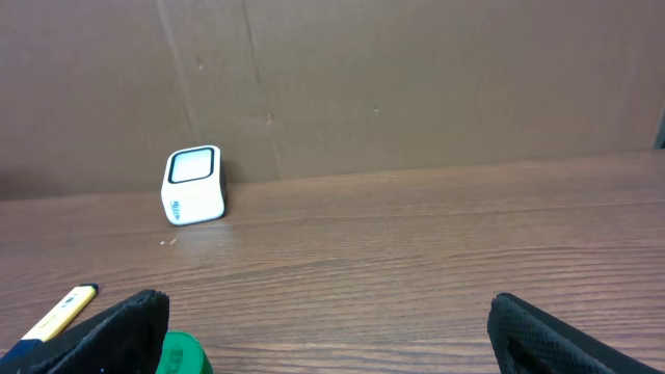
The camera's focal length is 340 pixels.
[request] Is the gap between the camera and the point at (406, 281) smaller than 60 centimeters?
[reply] yep
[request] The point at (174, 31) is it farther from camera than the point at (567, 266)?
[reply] yep
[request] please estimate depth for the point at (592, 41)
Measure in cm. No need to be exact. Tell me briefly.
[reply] Around 50 centimeters.
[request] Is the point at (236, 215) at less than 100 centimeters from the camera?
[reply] yep
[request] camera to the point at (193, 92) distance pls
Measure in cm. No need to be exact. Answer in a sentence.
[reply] It's 60 centimeters away.
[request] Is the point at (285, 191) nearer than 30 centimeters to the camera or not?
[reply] nope
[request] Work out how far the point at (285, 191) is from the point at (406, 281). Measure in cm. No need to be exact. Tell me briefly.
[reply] Somewhere around 30 centimeters.
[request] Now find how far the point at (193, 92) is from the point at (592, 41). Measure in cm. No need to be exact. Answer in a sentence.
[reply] It comes to 65 centimeters.
